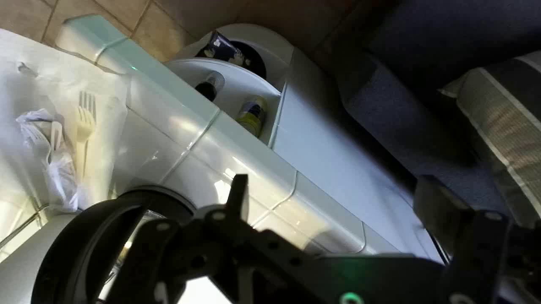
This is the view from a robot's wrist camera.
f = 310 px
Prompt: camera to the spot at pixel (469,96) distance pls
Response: Somewhere near 74.6 cm.

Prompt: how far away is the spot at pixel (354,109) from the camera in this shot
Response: About 70.2 cm.

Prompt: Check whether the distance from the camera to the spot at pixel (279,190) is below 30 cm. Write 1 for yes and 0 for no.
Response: 0

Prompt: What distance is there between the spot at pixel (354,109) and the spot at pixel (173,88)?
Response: roughly 43.1 cm

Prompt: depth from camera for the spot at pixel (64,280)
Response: The depth is 27.9 cm.

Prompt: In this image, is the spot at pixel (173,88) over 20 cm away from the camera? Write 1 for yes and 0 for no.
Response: 1

